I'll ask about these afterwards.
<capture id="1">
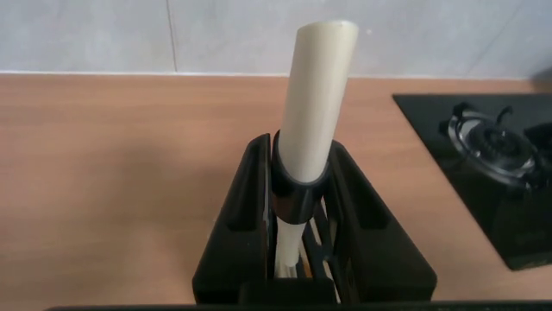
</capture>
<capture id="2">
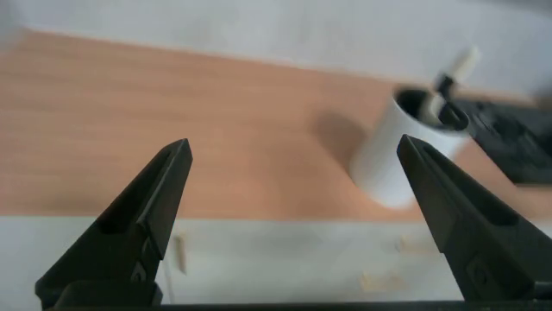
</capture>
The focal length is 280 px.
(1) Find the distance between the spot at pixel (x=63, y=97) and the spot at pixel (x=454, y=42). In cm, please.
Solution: 111.7
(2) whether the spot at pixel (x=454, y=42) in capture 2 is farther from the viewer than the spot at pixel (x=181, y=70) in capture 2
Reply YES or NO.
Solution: YES
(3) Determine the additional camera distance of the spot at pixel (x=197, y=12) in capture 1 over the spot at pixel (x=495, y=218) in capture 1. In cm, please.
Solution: 6.4
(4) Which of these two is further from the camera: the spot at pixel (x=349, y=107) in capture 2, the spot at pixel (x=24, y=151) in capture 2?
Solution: spot at pixel (x=349, y=107) in capture 2
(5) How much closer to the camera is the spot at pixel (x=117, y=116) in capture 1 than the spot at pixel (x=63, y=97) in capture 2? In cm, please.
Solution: 18.4
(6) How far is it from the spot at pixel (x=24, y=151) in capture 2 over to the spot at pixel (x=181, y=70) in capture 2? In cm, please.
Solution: 40.7
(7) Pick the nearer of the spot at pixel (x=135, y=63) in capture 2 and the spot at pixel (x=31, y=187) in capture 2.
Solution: spot at pixel (x=31, y=187) in capture 2
